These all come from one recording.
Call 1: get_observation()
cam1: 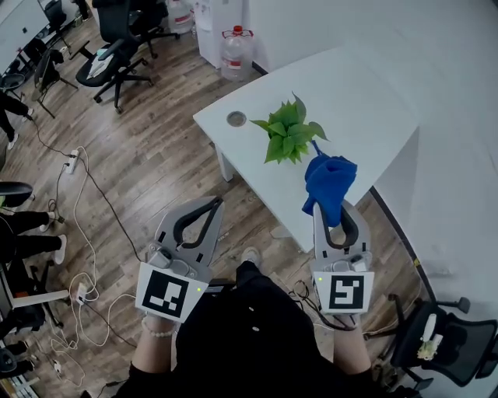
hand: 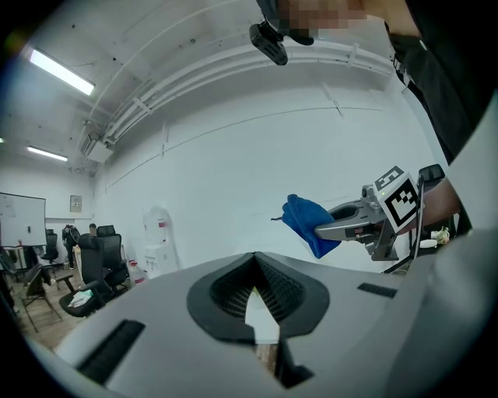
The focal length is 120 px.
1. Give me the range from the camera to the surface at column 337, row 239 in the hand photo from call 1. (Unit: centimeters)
about 17.7 cm
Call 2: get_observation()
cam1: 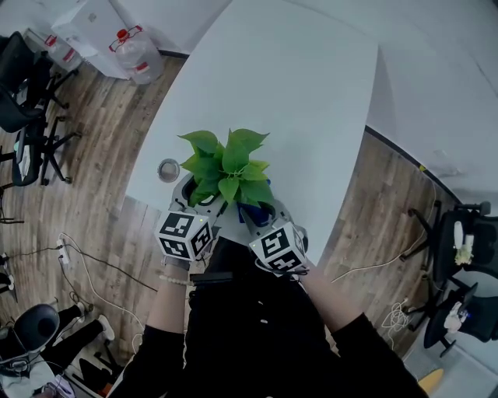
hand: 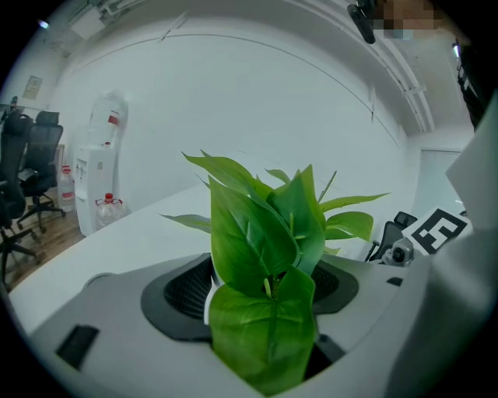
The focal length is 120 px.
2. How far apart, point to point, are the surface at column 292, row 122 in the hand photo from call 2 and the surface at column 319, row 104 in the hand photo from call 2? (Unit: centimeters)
about 38.0 cm
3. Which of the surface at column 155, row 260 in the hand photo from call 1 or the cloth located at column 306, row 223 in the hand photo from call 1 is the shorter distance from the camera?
the cloth located at column 306, row 223 in the hand photo from call 1
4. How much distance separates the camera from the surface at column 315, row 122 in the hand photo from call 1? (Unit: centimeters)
about 116.8 cm
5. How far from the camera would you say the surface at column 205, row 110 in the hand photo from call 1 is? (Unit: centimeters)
about 148.0 cm
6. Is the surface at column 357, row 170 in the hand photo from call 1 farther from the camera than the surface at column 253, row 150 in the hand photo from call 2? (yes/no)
yes
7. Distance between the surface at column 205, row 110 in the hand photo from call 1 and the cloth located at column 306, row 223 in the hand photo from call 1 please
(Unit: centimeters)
about 205.1 cm
